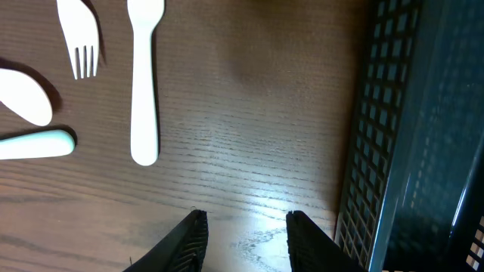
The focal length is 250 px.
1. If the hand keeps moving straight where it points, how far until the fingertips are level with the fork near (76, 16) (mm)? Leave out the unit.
122
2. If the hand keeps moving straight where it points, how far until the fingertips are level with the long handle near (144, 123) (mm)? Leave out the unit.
107
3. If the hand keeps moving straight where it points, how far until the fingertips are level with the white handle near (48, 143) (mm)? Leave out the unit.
105
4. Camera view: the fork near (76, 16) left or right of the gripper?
left
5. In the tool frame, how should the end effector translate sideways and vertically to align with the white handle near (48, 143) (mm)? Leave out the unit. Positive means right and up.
(-160, -21)
